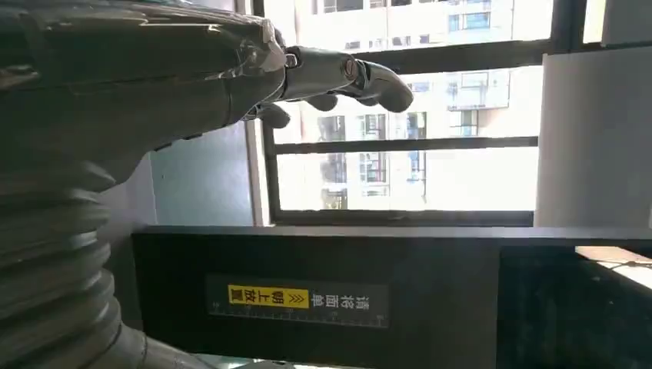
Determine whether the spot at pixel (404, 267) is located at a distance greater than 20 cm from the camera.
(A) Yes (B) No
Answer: (A) Yes
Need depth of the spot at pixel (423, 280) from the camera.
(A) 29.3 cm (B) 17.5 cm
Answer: (A) 29.3 cm
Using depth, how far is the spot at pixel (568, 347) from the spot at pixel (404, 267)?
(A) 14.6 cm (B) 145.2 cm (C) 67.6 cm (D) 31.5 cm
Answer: (A) 14.6 cm
